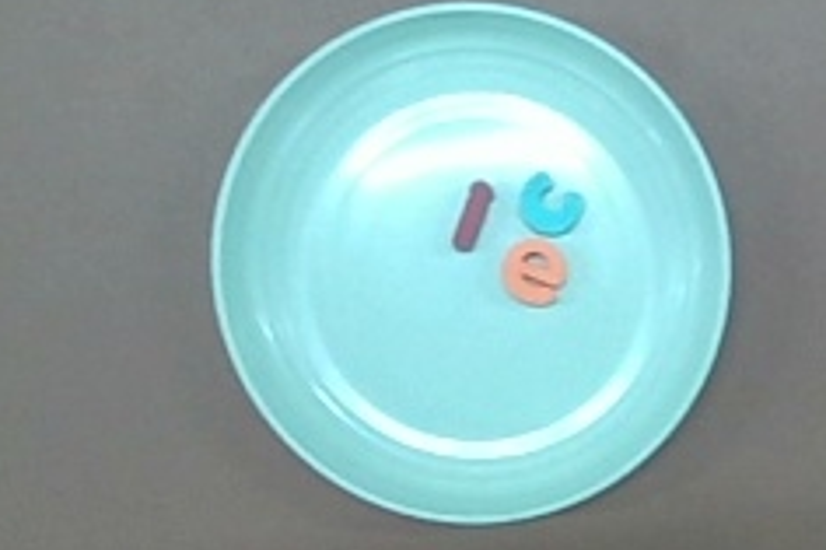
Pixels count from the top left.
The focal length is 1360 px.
(1) Does the green plate measure less than 30 centimeters from side to side?
Solution: yep
